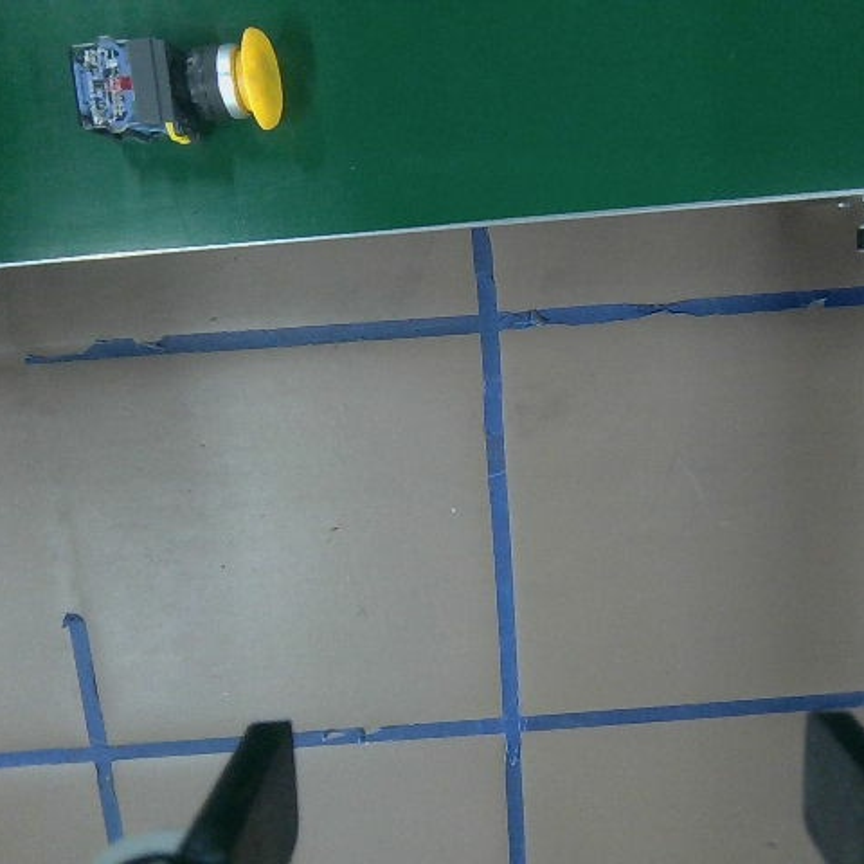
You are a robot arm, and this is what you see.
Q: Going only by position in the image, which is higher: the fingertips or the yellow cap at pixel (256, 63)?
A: the yellow cap at pixel (256, 63)
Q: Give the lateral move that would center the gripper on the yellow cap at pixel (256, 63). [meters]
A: 0.105 meters to the left
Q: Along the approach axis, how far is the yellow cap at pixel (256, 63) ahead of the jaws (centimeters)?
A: 20.3 centimeters
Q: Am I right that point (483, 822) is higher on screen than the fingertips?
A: no
